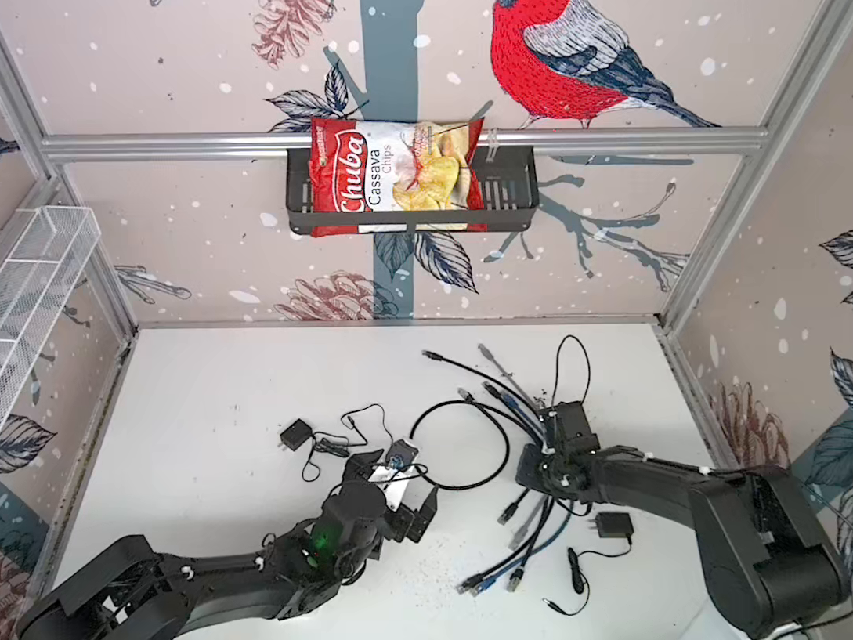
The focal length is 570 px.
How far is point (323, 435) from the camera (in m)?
1.05
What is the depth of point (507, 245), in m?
1.17
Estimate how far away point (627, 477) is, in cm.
65.0
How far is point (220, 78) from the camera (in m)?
0.91
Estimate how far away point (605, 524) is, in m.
0.93
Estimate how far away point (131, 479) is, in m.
1.00
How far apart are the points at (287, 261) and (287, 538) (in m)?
0.68
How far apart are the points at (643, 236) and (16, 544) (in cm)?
125.5
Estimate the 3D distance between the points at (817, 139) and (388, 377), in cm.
82.5
